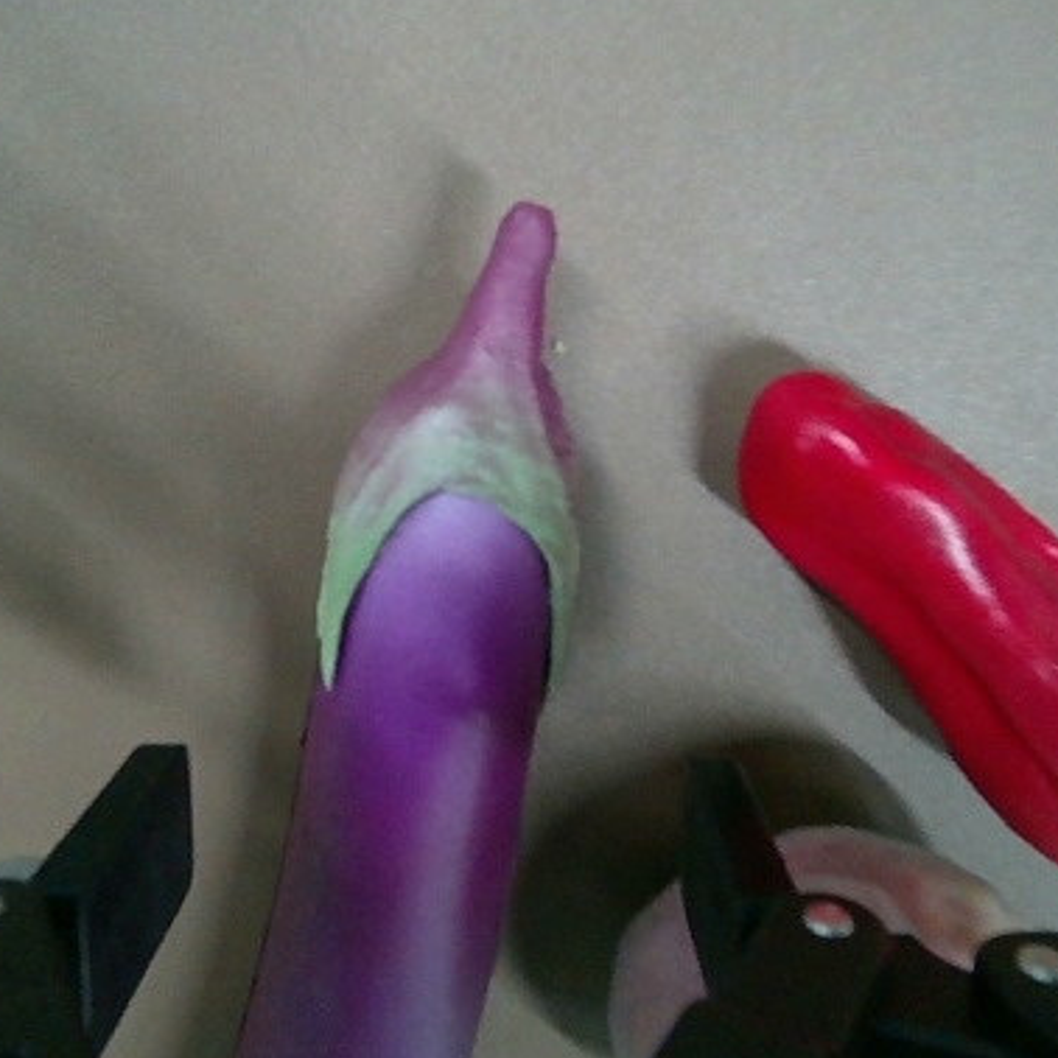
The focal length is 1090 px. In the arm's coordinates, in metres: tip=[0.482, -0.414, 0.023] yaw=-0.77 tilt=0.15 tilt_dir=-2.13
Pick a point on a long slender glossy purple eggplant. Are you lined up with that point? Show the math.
Long slender glossy purple eggplant: pixel (410, 782)
Where the gripper would land: (436, 836)
Error right in the picture ≈ -0.003 m
Error up in the picture ≈ 0.013 m
Picture right, in the arm's axes = (cos(yaw), sin(yaw)) = (cos(-0.77), sin(-0.77)) = (0.718, -0.696)
Picture up, in the arm's axes = (-sin(yaw), cos(yaw)) = (0.696, 0.718)
Move = error right · picture right + error up · picture up = -0.003 · (0.718, -0.696) + 0.013 · (0.696, 0.718) = (0.007, 0.011) m
Target = tip + move = (0.482, -0.414) + (0.007, 0.011) = (0.489, -0.403) m
Length of the move = √(0.007² + 0.011²) = 0.013 m
Lined up (within 0.02 m)? 0.013 < 0.02, so yes
